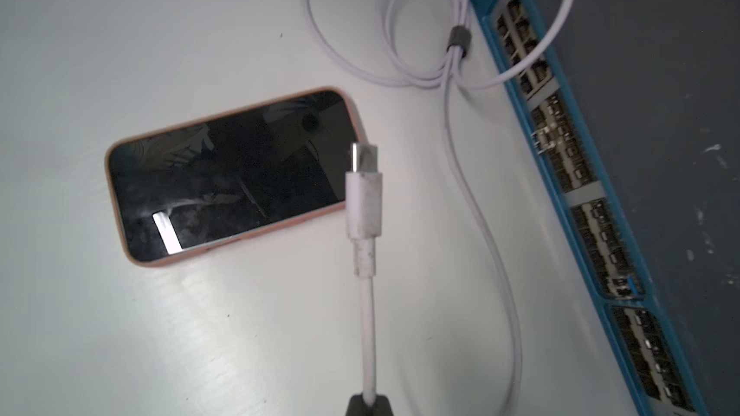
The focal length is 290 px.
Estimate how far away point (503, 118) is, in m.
0.212
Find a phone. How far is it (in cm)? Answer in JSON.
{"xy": [216, 180], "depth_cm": 17.6}
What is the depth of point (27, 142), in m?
0.176
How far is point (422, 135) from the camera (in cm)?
20.4
